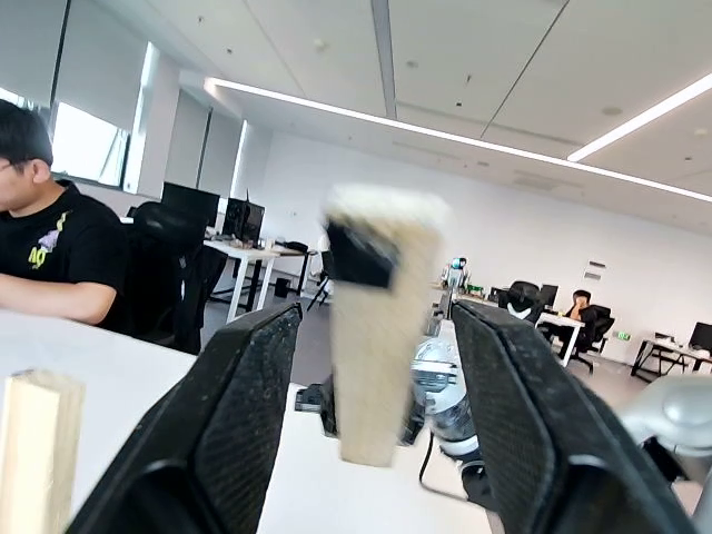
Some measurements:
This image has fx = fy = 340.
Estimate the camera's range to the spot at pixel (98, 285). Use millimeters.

~845 mm

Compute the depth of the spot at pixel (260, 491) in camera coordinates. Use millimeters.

~72 mm

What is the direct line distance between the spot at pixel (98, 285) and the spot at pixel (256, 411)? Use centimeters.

~101.2 cm

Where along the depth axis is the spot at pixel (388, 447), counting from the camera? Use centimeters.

~13.2 cm

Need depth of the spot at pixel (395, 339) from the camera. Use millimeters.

~105 mm

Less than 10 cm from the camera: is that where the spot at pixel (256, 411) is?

yes

